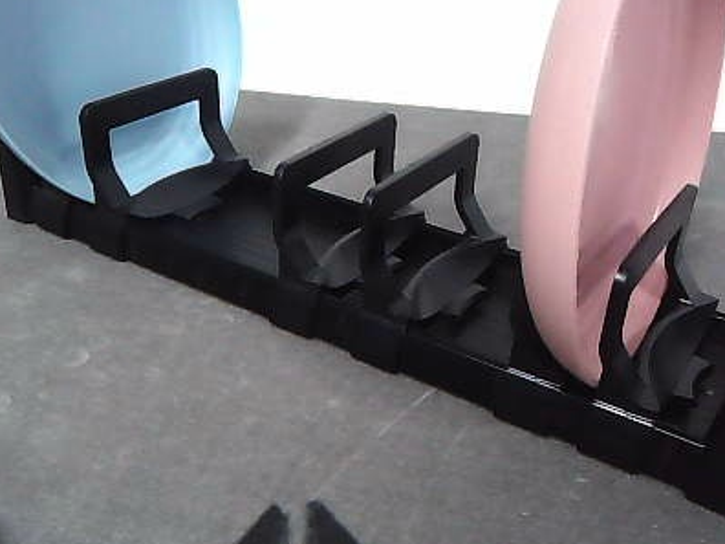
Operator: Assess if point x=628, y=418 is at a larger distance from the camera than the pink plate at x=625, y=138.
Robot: no
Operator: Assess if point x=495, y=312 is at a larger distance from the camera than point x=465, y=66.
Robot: no
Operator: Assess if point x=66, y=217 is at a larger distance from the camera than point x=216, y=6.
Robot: no
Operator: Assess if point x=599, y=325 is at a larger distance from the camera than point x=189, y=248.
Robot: no
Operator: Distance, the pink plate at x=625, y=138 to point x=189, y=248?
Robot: around 0.209 meters
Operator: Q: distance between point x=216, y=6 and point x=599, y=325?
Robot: around 0.327 meters
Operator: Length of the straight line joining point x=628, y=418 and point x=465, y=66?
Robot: around 0.447 meters
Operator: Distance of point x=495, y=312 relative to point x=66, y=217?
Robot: around 0.238 meters
